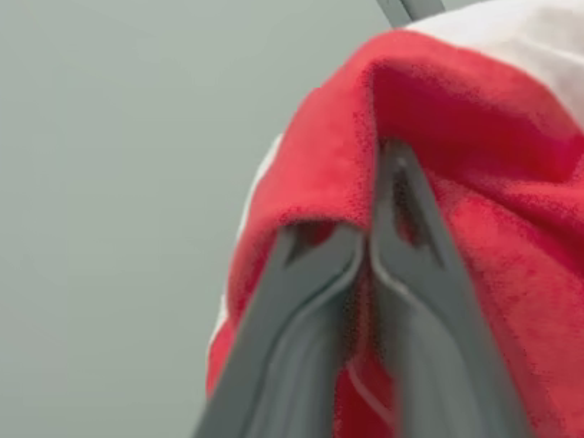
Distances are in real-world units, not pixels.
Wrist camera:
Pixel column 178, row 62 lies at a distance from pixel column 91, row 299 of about 20.5 cm.
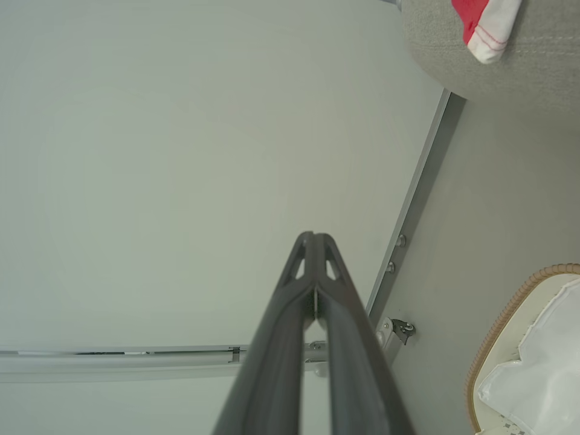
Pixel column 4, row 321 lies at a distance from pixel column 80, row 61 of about 74.9 cm.
